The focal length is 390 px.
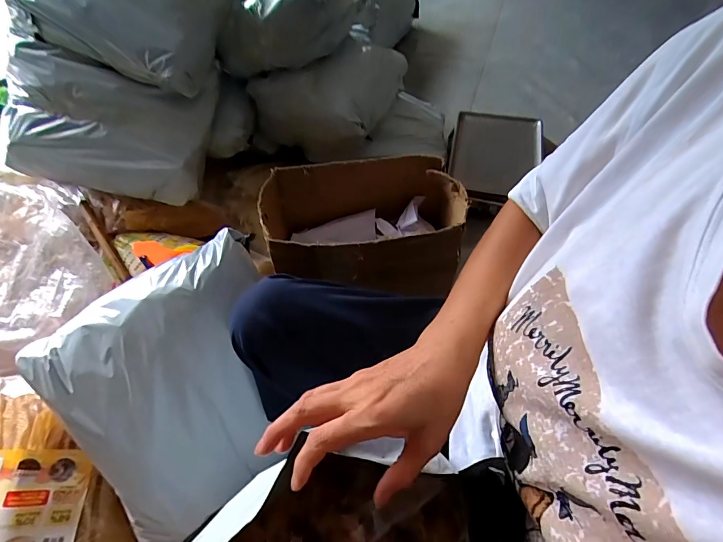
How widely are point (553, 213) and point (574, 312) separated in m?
0.119

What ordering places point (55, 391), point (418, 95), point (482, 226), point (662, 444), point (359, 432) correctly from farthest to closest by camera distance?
point (418, 95)
point (482, 226)
point (55, 391)
point (359, 432)
point (662, 444)

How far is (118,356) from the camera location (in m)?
0.563

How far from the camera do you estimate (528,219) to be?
0.379 meters

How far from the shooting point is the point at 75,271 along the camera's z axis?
0.762 m

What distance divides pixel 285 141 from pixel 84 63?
0.447 metres

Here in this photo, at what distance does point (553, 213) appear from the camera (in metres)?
0.325

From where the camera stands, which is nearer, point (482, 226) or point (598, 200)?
point (598, 200)

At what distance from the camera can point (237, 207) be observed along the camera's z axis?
3.273 feet

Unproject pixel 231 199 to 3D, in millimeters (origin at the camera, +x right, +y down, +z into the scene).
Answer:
(-334, -185, 998)

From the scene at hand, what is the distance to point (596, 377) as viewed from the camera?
21.7cm

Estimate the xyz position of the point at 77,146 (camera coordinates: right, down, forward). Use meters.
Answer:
(-0.592, -0.259, 0.812)

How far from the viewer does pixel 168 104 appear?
2.790 ft

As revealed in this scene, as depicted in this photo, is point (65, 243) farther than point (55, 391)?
Yes

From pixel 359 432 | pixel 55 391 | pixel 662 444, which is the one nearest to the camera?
pixel 662 444

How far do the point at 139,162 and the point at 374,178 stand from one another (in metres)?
0.516

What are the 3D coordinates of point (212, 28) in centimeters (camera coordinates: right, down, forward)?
(-33.0, -53.7, 86.2)

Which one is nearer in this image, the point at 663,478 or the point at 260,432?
the point at 663,478

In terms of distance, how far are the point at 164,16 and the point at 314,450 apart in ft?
2.908

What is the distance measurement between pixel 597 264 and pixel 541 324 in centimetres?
5.6

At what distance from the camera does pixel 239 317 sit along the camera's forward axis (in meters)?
0.443

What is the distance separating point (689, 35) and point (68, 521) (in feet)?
2.942

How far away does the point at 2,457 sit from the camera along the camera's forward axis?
1.957 ft
